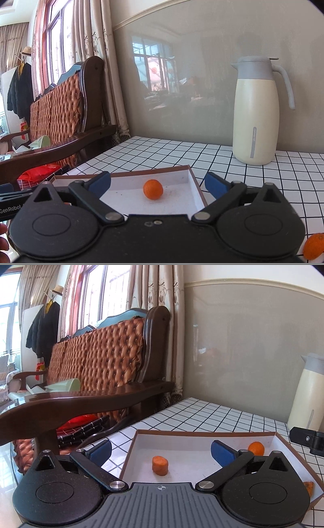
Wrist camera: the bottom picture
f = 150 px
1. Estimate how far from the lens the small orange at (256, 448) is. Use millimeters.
251 millimeters
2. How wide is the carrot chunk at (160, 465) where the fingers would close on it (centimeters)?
2.7 centimeters
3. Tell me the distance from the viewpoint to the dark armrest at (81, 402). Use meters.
0.321 meters
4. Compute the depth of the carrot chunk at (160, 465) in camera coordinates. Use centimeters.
23.0 centimeters
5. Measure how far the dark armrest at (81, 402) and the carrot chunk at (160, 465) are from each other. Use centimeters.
23.2 centimeters
